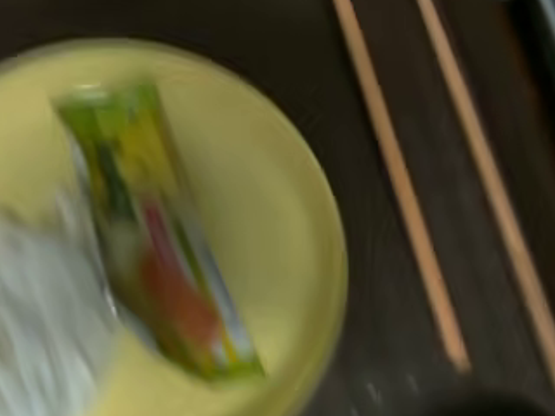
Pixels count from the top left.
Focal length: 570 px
Q: how wide the snack wrapper is?
A: 41 millimetres
Q: camera to the snack wrapper distance pls
A: 228 millimetres
Q: Given the crumpled tissue and the yellow plate, return the one closer to the camera.
A: the crumpled tissue
Q: Longest visible extent of the snack wrapper?
A: 132 millimetres
